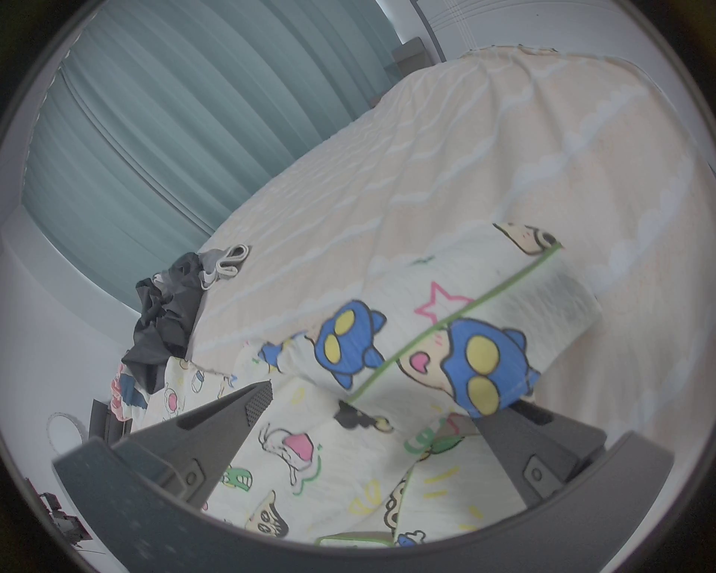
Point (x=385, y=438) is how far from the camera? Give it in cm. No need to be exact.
8 cm.

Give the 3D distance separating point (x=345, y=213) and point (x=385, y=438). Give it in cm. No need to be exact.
24 cm.

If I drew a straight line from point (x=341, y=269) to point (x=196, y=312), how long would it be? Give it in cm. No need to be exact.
46 cm.

